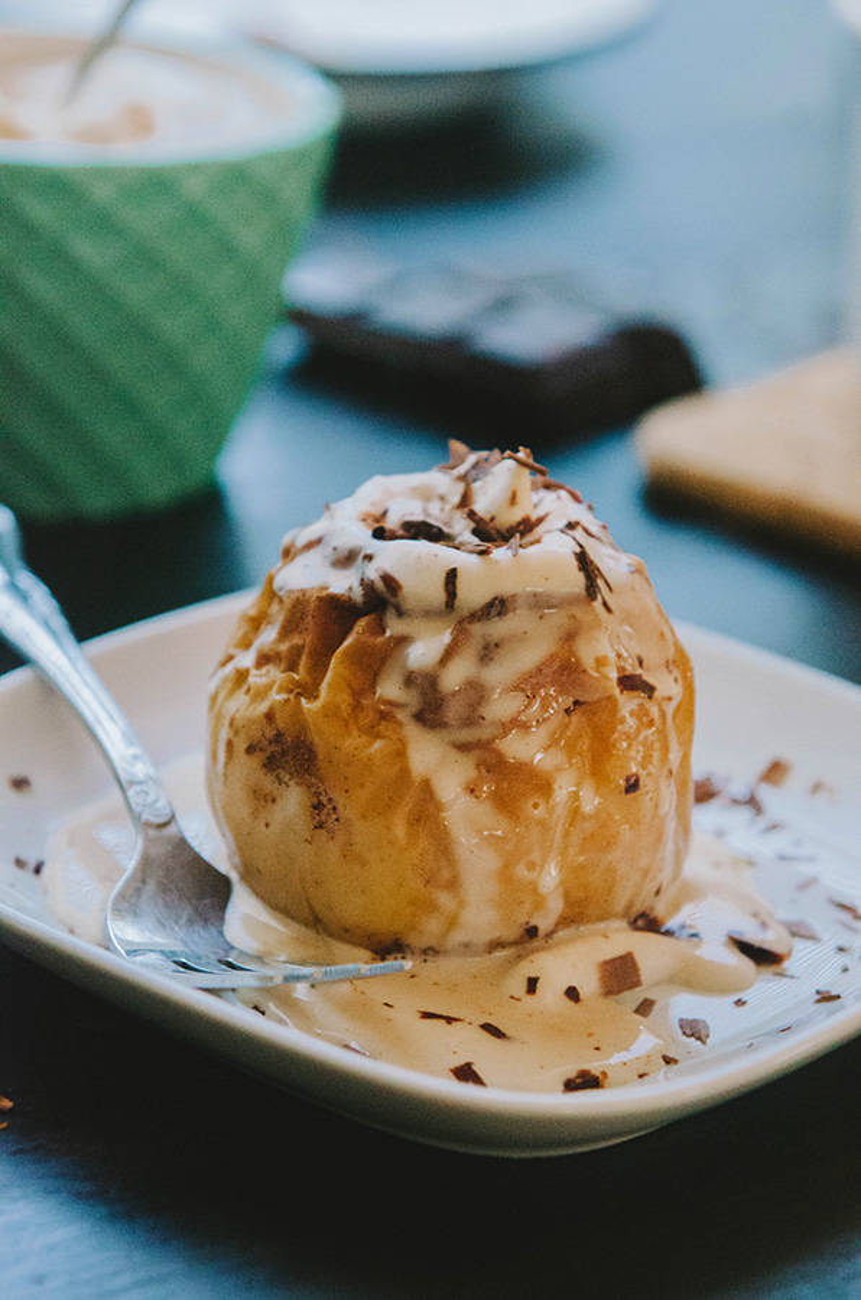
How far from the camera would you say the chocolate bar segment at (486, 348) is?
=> Approx. 50.6 centimeters.
